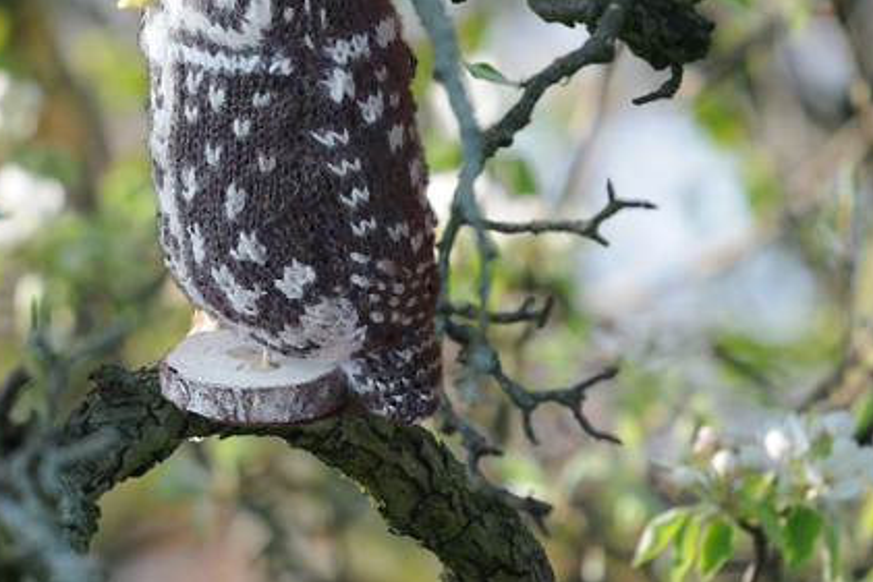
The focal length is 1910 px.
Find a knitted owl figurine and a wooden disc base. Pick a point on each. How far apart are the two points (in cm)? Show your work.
Knitted owl figurine: at (291, 139), depth: about 68.2 cm
Wooden disc base: at (247, 382), depth: about 70.5 cm
Difference in the image plane: about 9.1 cm
Depth difference = 70.5 - 68.2 = 2.3 cm
Straight-line distance = sqrt(difference in the image plane^2 + depth difference^2) = sqrt(9.1^2 + 2.3^2) = 9.4 cm
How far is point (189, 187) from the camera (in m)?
0.699
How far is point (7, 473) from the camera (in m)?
0.519
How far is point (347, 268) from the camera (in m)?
0.694
